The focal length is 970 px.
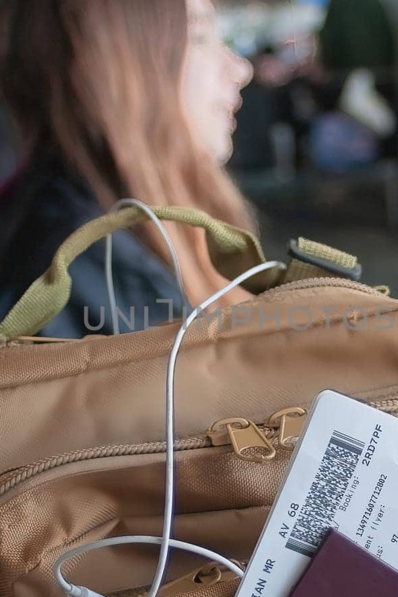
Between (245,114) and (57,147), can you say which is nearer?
(57,147)

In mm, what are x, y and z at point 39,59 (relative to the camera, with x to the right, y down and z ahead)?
(-197, -295, 1211)

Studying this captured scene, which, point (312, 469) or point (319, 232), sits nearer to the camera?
point (312, 469)

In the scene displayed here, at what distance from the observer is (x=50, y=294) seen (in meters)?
0.72

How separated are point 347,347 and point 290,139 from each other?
4977 mm

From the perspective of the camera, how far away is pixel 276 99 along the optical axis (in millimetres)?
5546

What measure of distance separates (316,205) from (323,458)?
188 inches

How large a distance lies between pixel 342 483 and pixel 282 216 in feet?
14.7

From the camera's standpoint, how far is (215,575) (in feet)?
1.88

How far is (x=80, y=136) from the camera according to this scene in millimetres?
1185

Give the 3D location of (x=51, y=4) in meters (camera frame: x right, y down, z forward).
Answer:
(-0.18, -0.36, 1.19)

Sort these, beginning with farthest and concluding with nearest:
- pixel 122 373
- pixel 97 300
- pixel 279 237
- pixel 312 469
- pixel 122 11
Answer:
1. pixel 279 237
2. pixel 122 11
3. pixel 97 300
4. pixel 122 373
5. pixel 312 469

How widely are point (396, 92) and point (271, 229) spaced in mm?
1769

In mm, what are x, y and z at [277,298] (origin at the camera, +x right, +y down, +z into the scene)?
(57, 0, 695)

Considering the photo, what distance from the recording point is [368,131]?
5344mm

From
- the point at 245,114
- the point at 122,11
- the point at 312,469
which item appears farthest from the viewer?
the point at 245,114

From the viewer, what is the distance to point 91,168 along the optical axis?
3.83 feet

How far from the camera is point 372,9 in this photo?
5791mm

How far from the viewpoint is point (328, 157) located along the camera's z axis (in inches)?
216

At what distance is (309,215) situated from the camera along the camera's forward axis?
4970 millimetres

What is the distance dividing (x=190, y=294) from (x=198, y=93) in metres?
0.35

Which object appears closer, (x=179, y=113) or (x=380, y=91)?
(x=179, y=113)

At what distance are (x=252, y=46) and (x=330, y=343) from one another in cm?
1126
